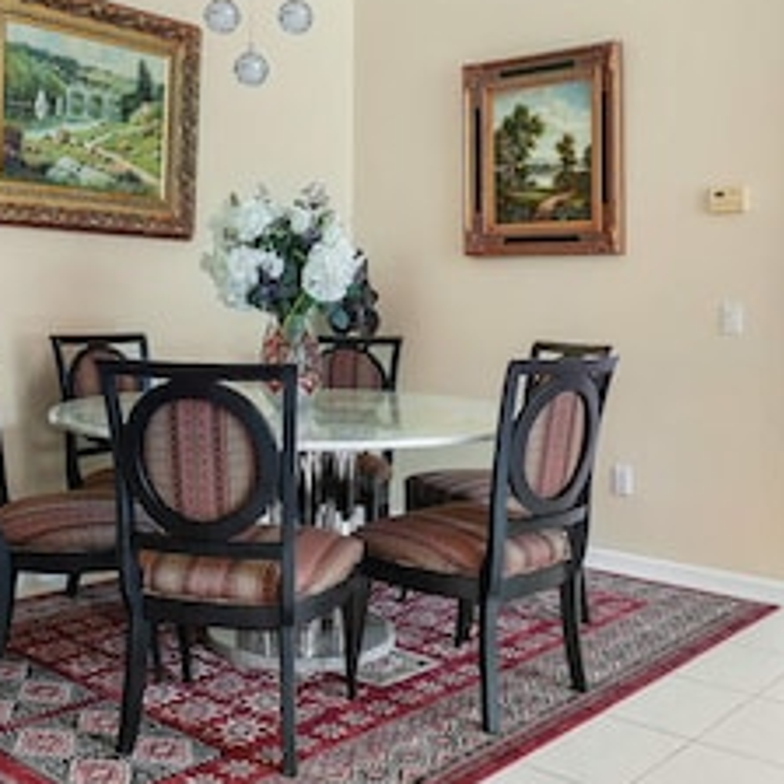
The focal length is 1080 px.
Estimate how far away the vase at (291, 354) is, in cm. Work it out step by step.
Edges: (303, 326), (304, 394)
Physical size ≈ 21.5 cm
Apparent size = √((304 - 303)² + (394 - 326)²) = 68 px
Distance from the camera = focal length · physical size / apparent size = 1080 · 21.5 / 68 = 341.5 cm
